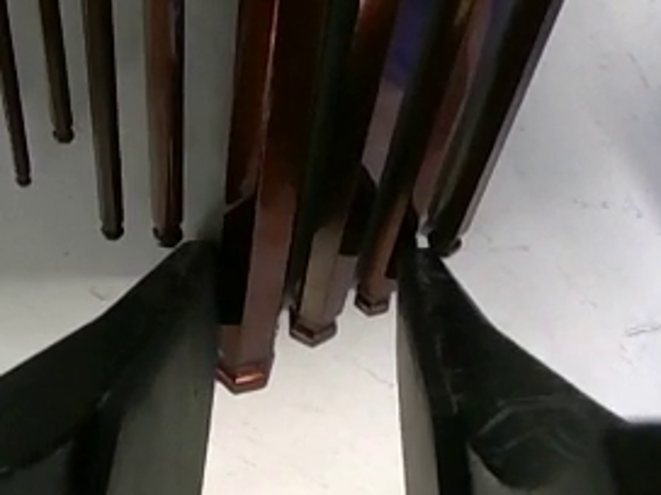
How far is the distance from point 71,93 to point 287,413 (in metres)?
0.093

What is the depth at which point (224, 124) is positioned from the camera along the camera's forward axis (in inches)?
5.12

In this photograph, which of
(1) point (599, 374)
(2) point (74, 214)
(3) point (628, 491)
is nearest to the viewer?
(3) point (628, 491)

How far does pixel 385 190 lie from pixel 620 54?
0.036m

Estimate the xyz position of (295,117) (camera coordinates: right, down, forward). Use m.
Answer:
(-0.004, -0.016, 0.118)

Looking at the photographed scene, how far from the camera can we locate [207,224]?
145 mm

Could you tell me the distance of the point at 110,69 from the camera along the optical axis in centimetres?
11.7

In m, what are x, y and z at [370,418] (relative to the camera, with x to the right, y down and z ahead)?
(0.008, 0.035, 0.200)

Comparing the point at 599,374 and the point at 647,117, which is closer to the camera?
the point at 647,117

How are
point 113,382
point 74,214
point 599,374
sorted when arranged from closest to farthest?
point 113,382 → point 74,214 → point 599,374

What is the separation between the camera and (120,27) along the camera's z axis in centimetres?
11.6

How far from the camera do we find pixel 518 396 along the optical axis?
88mm

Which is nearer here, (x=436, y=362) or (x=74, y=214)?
(x=436, y=362)

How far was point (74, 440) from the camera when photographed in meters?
0.076

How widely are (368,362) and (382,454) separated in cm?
3.9

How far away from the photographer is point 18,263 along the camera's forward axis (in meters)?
0.151

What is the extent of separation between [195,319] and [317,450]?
0.310 ft

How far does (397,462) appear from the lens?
217 mm

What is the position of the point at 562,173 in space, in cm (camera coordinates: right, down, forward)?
(3.5, -1.1, 14.4)

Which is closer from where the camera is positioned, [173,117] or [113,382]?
[113,382]

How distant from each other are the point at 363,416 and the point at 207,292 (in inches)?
3.07

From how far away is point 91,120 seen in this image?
0.419 ft
